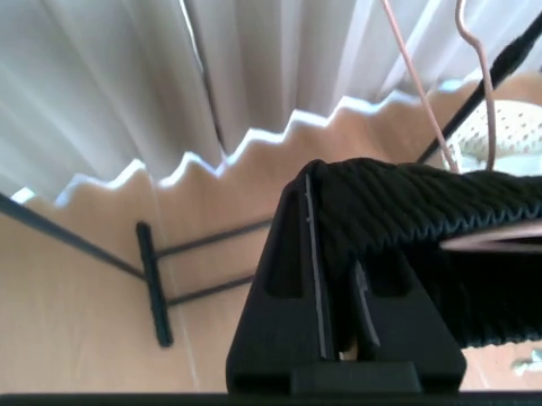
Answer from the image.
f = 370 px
depth of the surface at x=101, y=323
(Unit: mm)
Answer: Depth: 1181 millimetres.
So how far away from us is the surface at x=130, y=143 in this picture? (Unit: mm)
Answer: Somewhere near 1211 millimetres.
How far is the surface at x=326, y=81 from where the picture was taken? (Unit: mm)
Answer: Depth: 1197 millimetres.
the depth at the surface at x=215, y=135? (Unit: mm)
Answer: It's 1196 millimetres away.
